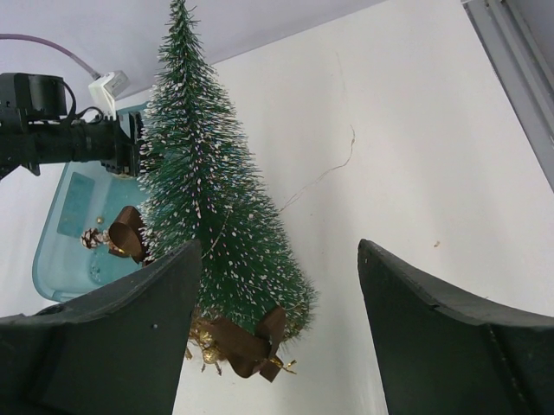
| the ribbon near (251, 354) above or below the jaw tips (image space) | below |
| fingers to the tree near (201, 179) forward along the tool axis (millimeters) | 49 |
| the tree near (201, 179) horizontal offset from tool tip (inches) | 1.7 left |
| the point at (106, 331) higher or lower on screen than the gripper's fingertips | lower |
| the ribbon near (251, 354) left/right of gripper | left |
